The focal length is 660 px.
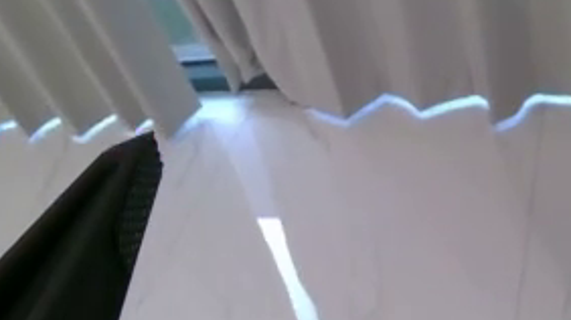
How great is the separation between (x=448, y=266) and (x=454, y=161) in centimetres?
29.5

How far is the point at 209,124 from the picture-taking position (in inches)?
74.33

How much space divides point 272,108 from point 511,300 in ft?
2.93

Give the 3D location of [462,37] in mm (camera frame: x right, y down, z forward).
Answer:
(409, -281, 1484)

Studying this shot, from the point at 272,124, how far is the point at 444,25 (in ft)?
1.80

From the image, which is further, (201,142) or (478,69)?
(201,142)

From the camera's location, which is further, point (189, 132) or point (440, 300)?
point (189, 132)

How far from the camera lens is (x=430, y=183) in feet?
4.79

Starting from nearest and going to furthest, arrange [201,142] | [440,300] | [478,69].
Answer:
[440,300] < [478,69] < [201,142]

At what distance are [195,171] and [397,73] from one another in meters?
0.58

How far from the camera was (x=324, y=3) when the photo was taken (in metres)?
1.52

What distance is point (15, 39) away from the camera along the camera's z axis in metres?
1.85

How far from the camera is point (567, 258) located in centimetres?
121.2

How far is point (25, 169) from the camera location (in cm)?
203.3

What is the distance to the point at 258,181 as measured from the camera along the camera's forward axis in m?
1.65

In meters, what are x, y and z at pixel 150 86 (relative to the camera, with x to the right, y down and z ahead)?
(-0.352, -0.197, 1.818)

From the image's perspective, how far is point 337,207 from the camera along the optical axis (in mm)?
1499

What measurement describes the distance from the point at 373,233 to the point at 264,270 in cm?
24.9

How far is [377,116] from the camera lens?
66.11 inches

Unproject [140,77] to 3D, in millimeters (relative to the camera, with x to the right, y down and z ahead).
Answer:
(-373, -215, 1788)

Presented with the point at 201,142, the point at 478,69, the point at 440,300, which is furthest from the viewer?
the point at 201,142

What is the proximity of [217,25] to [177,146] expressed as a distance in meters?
0.36

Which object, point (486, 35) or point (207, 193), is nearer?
point (486, 35)
